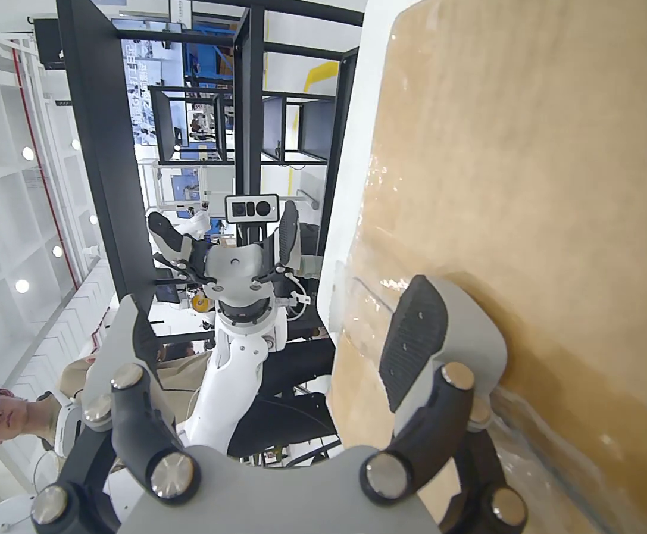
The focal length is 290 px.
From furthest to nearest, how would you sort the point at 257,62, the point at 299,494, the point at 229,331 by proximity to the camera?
the point at 257,62, the point at 229,331, the point at 299,494

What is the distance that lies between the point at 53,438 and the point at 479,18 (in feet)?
4.231

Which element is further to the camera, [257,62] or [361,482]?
[257,62]

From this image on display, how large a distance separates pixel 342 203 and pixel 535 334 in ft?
0.511

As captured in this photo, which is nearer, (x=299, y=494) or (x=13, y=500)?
(x=299, y=494)

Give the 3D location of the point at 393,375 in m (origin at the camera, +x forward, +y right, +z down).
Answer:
(0.097, 0.022, 0.035)

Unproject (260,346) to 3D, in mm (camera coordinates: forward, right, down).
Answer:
(365, -81, 102)

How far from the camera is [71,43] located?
40.7cm

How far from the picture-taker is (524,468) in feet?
0.293

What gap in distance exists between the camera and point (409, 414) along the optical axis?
2.90 inches

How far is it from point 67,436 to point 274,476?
3.438 feet

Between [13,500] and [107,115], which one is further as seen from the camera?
[107,115]

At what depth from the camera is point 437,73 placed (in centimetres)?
10.2

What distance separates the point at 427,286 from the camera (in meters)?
0.098

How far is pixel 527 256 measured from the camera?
0.083m

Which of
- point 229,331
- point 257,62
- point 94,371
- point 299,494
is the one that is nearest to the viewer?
point 299,494

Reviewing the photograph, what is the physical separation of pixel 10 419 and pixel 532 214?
1294 mm

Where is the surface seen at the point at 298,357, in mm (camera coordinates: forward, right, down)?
(946, -83, 296)

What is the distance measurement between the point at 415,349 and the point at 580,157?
2.52 inches

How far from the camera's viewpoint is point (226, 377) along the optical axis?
0.375 meters

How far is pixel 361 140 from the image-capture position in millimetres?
180

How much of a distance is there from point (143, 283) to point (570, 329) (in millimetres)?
857

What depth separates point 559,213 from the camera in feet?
0.244
